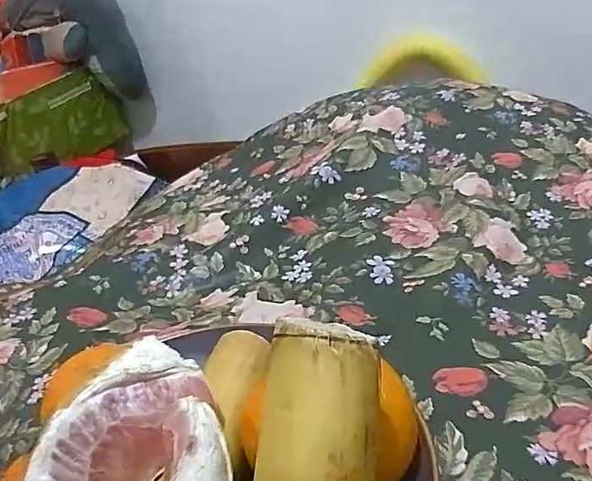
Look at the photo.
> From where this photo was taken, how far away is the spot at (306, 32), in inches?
55.6 inches
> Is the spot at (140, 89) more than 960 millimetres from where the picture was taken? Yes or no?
yes
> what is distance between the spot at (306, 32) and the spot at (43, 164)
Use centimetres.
76.8 centimetres
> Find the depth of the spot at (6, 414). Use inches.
10.4 inches
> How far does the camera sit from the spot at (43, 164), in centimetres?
116.0 centimetres
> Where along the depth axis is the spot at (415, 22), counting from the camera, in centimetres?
128.2 centimetres
